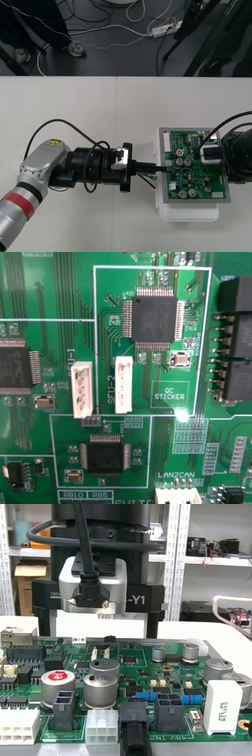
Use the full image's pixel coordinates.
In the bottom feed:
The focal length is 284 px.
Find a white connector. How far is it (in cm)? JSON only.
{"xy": [103, 728], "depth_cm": 13.5}
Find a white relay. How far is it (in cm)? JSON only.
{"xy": [222, 705], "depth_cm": 14.5}
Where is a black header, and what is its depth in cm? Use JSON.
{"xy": [134, 713], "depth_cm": 14.1}
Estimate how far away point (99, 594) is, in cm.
16.3
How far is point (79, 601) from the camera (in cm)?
16.2
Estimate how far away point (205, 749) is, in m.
0.139
